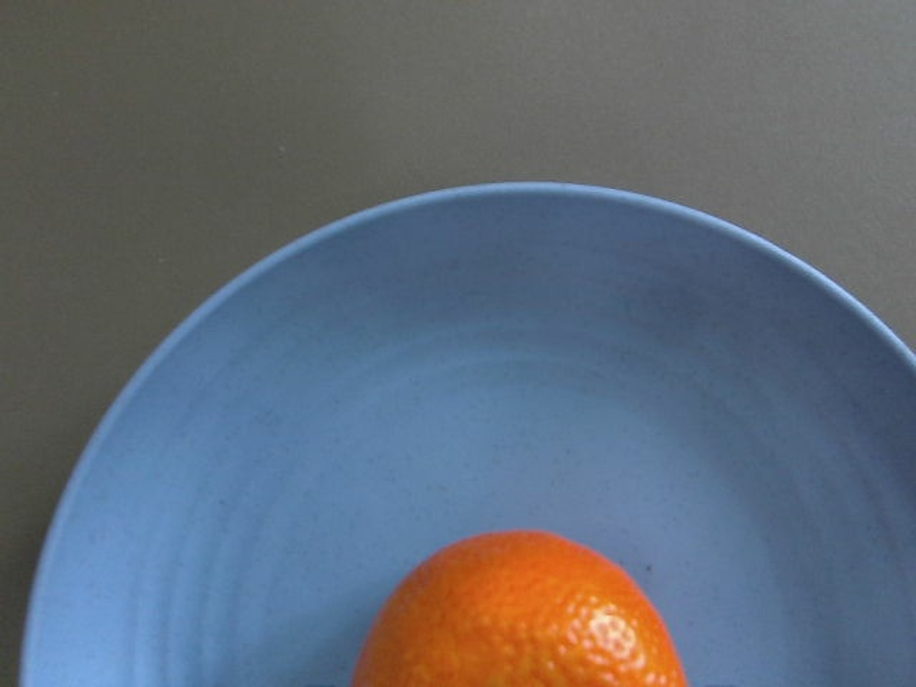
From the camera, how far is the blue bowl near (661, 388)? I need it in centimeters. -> 17.7 cm
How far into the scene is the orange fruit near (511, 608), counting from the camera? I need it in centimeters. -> 12.8 cm
